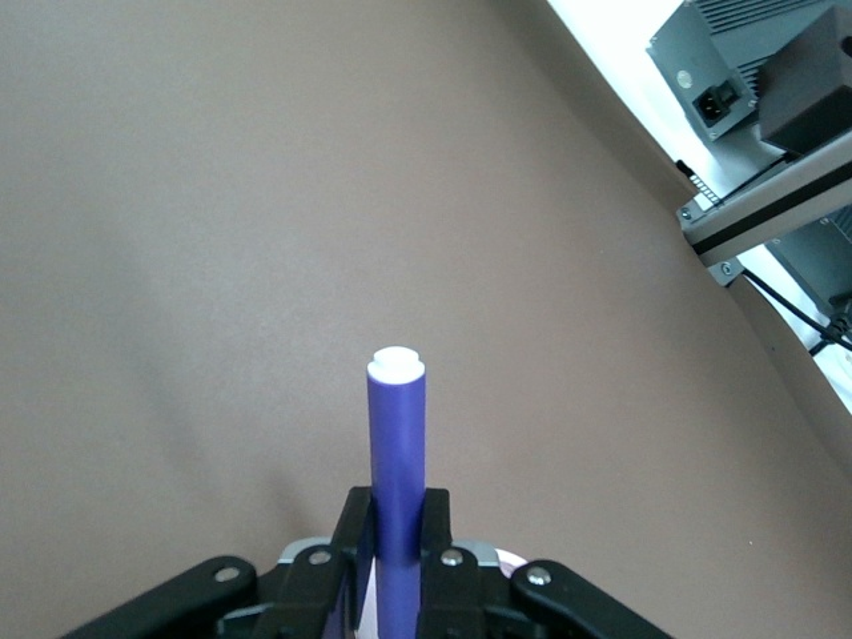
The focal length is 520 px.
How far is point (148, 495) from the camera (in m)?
0.276
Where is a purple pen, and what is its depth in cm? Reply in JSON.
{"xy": [394, 372], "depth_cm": 13.6}
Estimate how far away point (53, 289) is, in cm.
28.9
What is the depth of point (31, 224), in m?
0.295
